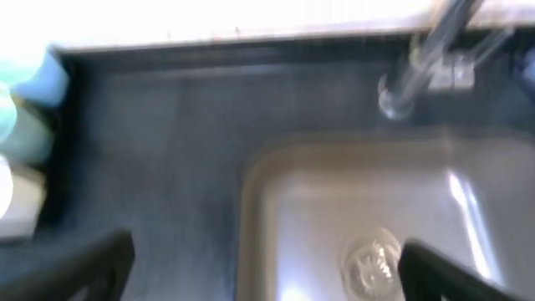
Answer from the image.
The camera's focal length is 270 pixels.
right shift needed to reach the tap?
Yes
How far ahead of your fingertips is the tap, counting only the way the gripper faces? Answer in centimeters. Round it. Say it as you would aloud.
Twenty-eight centimetres
